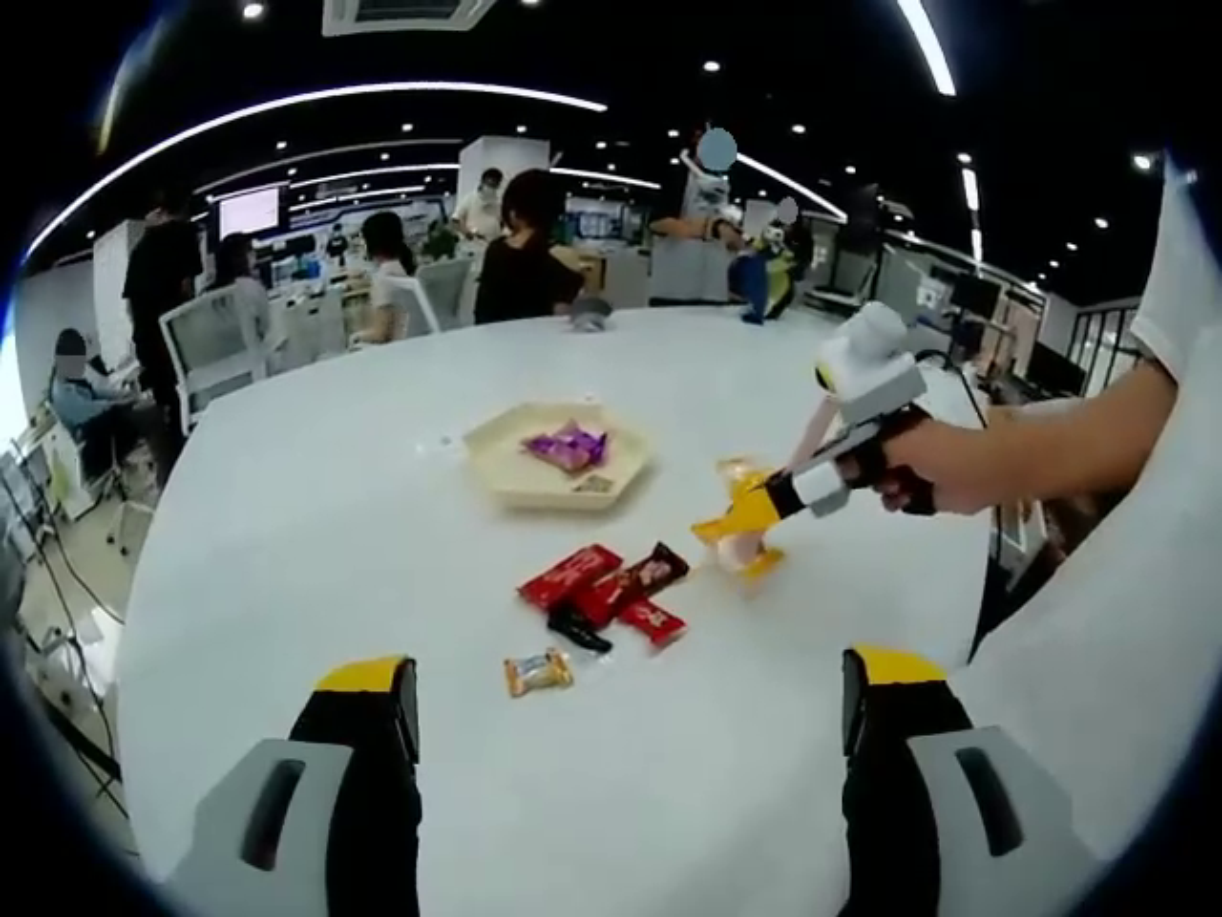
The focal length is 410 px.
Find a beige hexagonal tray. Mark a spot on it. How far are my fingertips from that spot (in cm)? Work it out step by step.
Where the fingertips would meet: pixel (614, 625), depth ≈ 12.4 cm
Beige hexagonal tray: pixel (493, 453), depth ≈ 45.4 cm
Ahead = object depth - fingertip depth = 45.4 - 12.4 = 33.0 cm
Right of the fingertips ≈ -14.7 cm
Down from the fingertips ≈ -6.9 cm
Distance = √(ahead² + right² + down²) = √(33.0² + (-14.7)² + (-6.9)²) = 36.8 cm
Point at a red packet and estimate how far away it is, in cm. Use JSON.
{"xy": [592, 562], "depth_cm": 31.7}
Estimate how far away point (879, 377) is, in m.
0.23
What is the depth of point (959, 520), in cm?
41.7
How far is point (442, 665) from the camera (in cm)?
23.6
